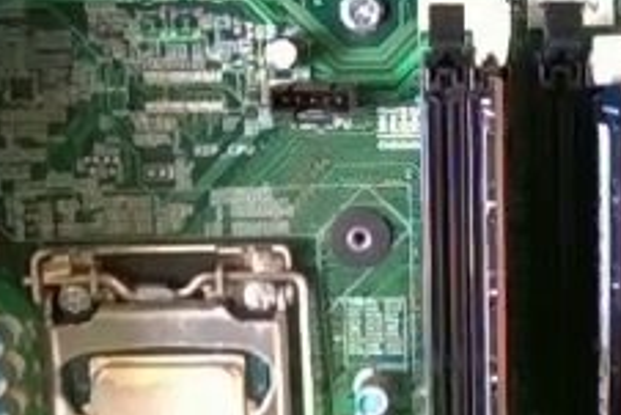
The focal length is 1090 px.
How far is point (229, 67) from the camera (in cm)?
20.7
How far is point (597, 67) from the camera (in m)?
0.19
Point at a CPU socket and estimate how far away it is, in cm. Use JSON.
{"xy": [179, 342], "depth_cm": 21.0}
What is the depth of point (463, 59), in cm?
19.1
